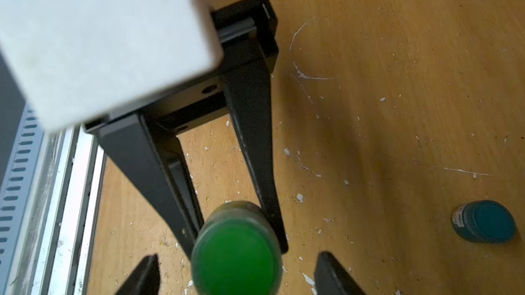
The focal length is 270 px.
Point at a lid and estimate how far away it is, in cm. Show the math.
Location: (236, 270)
Edges: (192, 266), (280, 266)
Size in pixels = 280 - 192 = 88 px
Physical size ~ 3.1 cm
Distance = focal length * physical size / size in pixels = 270 * 3.1 / 88 = 9.5 cm
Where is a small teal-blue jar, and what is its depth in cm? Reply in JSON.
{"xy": [484, 222], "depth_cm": 23.6}
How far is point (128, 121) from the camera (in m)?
0.115
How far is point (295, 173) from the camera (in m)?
0.308
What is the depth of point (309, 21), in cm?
38.8
